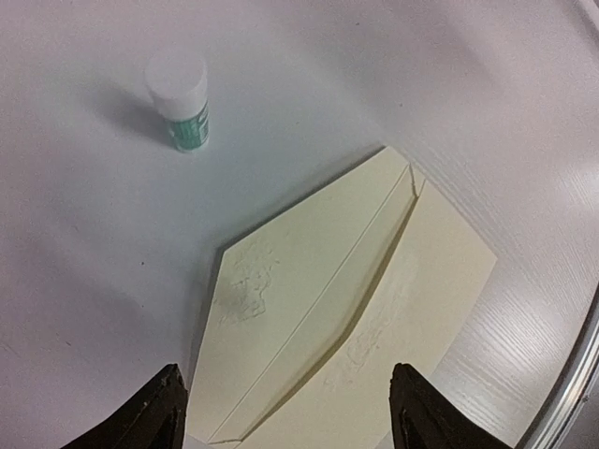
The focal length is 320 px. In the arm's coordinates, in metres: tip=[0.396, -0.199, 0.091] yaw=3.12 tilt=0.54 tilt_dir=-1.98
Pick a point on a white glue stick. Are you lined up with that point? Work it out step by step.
White glue stick: at (175, 70)
Going straight down, the gripper lands at: (258, 320)
Offset right in the picture ≈ -0.038 m
Offset up in the picture ≈ 0.098 m
Picture right, in the arm's axes = (cos(yaw), sin(yaw)) = (cos(3.12), sin(3.12)) = (-1.000, 0.022)
Picture up, in the arm's axes = (-sin(yaw), cos(yaw)) = (-0.022, -1.000)
Move = offset right × picture right + offset up × picture up = -0.038 × (-1.000, 0.022) + 0.098 × (-0.022, -1.000) = (0.036, -0.099) m
Target = tip + move = (0.396, -0.199) + (0.036, -0.099) = (0.432, -0.298) m
Length of the move = √(0.036² + (-0.099)²) = 0.105 m
Lined up (within 0.02 m)? 0.105 ≥ 0.02, so no
